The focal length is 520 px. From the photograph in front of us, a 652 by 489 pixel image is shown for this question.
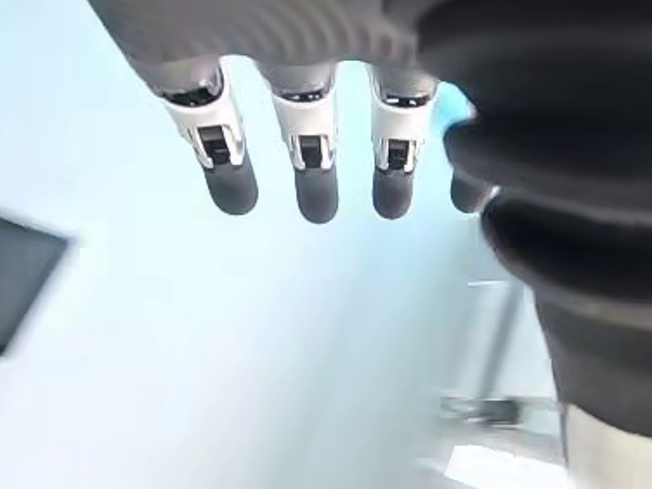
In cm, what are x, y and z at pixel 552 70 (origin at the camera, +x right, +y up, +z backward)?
(2.5, 1.9, -5.5)

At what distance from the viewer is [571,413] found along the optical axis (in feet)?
0.326

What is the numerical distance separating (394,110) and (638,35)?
107 millimetres

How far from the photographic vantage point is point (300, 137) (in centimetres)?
15.8

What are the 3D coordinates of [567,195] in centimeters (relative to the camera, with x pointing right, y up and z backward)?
(2.8, 0.6, -5.8)

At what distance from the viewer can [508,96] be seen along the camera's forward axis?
0.200 ft

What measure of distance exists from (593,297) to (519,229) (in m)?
0.015

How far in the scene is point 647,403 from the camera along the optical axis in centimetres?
7.9

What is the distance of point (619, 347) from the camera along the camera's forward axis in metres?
0.075

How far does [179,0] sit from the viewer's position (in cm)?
8.1

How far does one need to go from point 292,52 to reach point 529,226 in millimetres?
45

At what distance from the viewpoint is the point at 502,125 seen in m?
0.064

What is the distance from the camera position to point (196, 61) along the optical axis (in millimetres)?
105

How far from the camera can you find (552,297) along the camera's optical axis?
70 mm

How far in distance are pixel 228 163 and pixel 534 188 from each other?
0.107 m

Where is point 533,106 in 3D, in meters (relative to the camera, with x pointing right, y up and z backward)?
(0.024, 0.016, -0.059)

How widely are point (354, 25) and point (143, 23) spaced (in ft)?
0.116
